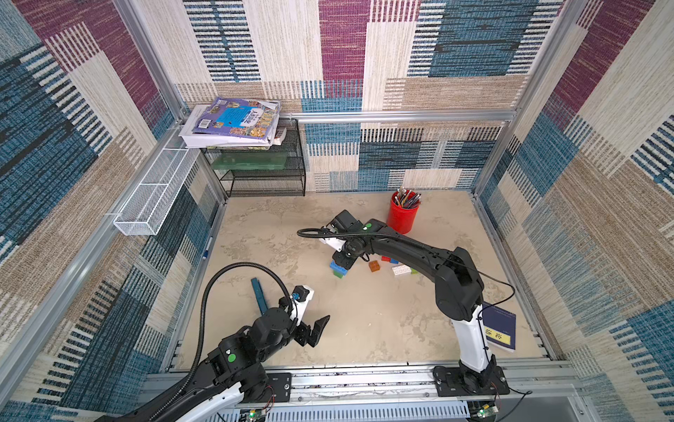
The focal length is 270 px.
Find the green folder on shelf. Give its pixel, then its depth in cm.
(218, 160), 100.9 cm
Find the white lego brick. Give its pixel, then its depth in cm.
(401, 269), 96.2 cm
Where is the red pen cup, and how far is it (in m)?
(403, 206), 1.046 m
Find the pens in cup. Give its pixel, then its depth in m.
(407, 198), 1.038 m
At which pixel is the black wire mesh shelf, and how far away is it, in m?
(276, 169), 0.961 m
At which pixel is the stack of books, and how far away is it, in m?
(225, 123), 0.808 m
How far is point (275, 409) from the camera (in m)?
0.722
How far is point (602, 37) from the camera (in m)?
0.663
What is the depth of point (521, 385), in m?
0.752
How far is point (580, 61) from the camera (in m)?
0.726
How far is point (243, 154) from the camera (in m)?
1.073
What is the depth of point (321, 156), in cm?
111.9
